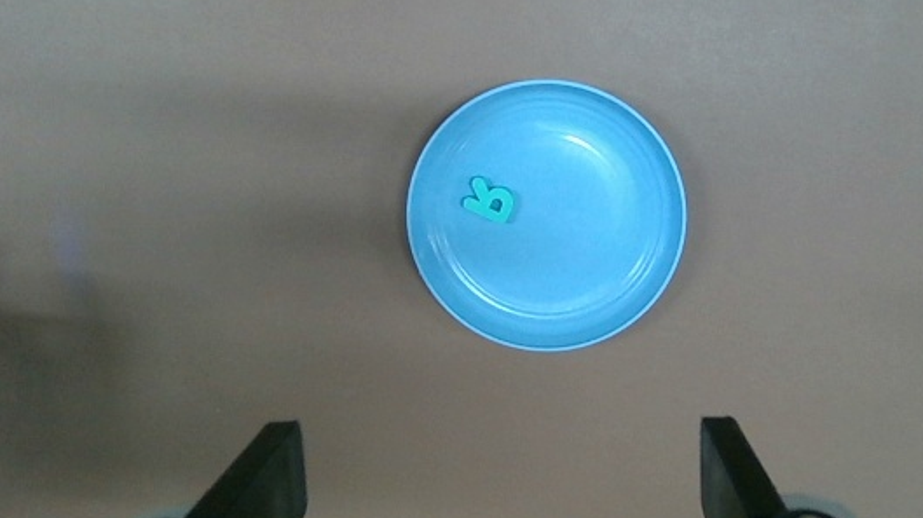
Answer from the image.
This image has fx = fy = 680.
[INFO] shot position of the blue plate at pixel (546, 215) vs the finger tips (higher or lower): higher
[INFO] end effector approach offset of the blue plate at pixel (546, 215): 33.3 cm
